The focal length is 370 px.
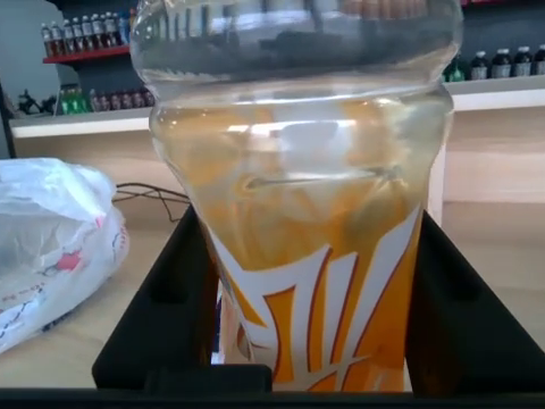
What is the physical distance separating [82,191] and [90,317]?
0.186 m

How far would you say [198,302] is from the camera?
82 millimetres

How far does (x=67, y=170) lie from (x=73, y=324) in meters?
0.224

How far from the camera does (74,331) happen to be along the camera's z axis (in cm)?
39.9

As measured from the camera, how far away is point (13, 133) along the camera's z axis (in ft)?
2.193

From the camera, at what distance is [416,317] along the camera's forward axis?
9.0 centimetres

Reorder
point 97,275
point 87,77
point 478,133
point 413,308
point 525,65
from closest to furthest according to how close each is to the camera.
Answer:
point 413,308
point 97,275
point 478,133
point 525,65
point 87,77

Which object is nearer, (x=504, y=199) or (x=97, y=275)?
(x=97, y=275)

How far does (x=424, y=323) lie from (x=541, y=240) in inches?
18.00

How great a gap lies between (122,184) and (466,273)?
0.728 m

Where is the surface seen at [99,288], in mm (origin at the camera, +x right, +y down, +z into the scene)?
(-220, 106, 472)

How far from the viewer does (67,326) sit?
40.7 centimetres

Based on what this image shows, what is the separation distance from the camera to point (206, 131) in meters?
0.074

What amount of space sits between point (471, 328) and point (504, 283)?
0.372 metres

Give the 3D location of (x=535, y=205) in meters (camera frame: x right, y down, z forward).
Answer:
(0.369, 0.001, 0.520)

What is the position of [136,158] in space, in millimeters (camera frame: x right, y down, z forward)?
(-264, -89, 724)

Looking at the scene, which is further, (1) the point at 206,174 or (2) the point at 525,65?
(2) the point at 525,65

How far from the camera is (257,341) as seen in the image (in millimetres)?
89

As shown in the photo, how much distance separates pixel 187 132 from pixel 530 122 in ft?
1.847

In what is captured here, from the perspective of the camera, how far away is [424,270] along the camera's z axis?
88 mm

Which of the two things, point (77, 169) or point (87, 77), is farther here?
point (87, 77)

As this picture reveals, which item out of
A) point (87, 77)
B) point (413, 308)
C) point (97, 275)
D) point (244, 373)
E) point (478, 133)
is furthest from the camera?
point (87, 77)

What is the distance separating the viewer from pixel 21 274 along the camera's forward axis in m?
0.528
